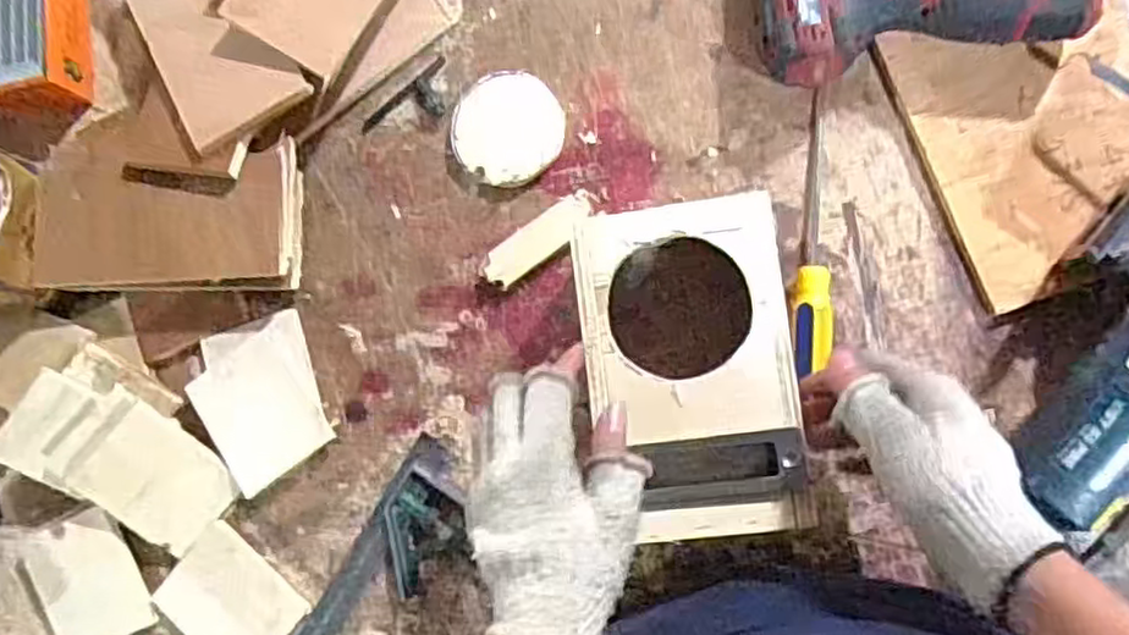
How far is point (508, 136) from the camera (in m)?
0.610
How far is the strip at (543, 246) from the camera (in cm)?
60.2
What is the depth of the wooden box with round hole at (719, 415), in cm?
54.0
